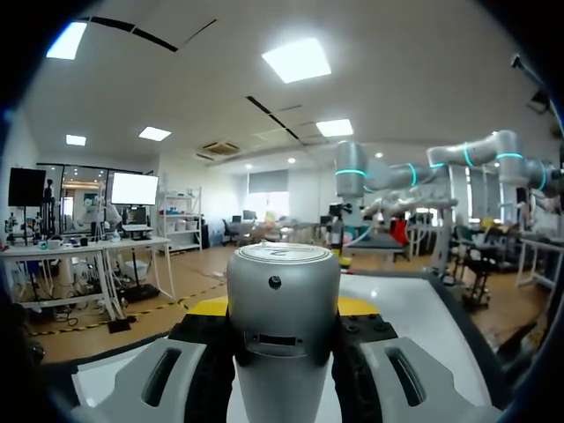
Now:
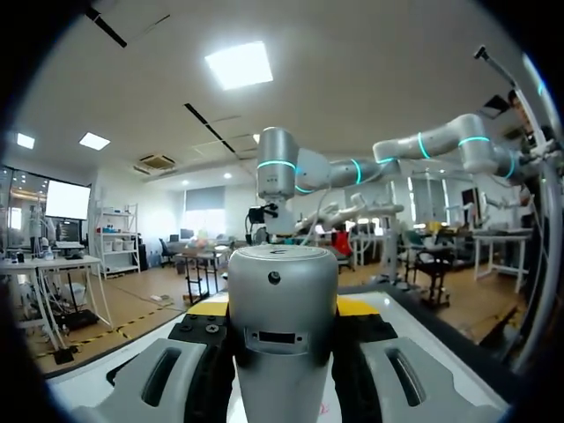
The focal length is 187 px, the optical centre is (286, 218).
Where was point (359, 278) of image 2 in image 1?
[411, 268]
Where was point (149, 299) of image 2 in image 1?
[211, 275]
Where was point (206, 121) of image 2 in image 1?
[269, 111]
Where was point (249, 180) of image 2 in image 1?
[313, 164]
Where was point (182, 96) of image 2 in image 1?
[243, 90]
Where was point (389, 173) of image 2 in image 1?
[439, 176]
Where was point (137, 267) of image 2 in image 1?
[199, 245]
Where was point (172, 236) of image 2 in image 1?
[234, 217]
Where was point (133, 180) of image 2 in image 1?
[196, 165]
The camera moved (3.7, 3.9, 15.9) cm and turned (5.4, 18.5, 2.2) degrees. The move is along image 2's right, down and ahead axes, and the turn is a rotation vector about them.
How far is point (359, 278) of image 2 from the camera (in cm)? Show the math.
Match in image 1: (411, 268)
Lens distortion: too large to triangulate
Depth ~ 327.7 cm
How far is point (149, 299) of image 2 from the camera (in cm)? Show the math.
Match in image 1: (211, 275)
Lens distortion: too large to triangulate
Depth ~ 206.4 cm
